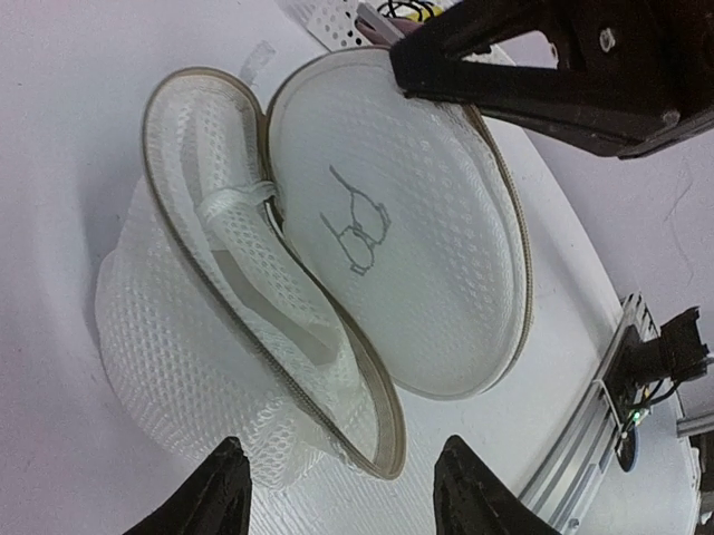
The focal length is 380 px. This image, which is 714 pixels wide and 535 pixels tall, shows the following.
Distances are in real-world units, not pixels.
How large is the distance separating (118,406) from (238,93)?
170mm

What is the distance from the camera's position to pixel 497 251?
104 millimetres

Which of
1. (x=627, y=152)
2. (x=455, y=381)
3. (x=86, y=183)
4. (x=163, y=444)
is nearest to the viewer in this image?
(x=627, y=152)

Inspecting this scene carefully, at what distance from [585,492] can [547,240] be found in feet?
1.08

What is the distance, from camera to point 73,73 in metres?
0.23

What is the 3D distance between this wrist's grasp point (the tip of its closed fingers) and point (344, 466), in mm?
146

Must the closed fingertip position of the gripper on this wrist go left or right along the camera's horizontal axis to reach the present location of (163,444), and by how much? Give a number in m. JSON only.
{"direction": "left", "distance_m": 0.095}

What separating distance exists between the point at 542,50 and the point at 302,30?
459 mm

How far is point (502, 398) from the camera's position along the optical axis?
1.019 ft

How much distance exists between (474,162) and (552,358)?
1.197ft

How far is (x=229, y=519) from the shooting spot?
0.246 feet

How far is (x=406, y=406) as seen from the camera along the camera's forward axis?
0.850 ft

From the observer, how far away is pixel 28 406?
141mm

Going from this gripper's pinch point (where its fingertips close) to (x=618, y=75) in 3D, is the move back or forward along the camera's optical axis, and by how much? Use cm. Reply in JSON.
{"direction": "back", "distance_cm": 2.2}

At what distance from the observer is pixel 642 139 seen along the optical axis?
7.7 centimetres

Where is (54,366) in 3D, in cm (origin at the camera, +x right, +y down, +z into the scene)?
(-15.8, 5.6, 15.7)

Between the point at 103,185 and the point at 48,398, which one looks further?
the point at 103,185

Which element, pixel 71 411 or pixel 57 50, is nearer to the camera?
pixel 71 411

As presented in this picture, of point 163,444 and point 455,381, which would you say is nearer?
point 455,381

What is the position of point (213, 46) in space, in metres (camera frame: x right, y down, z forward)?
(-0.131, -0.211, 0.316)

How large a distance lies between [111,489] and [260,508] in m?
0.08

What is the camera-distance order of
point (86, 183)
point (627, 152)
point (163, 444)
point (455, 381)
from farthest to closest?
point (86, 183), point (163, 444), point (455, 381), point (627, 152)

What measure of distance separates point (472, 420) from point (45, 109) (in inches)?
16.32

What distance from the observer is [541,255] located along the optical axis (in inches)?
17.73

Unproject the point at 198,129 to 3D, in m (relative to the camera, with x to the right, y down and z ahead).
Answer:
(-0.062, -0.055, 0.144)

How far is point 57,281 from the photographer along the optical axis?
0.17m

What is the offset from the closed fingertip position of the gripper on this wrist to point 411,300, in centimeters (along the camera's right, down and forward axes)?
(2.4, -3.8, 4.6)
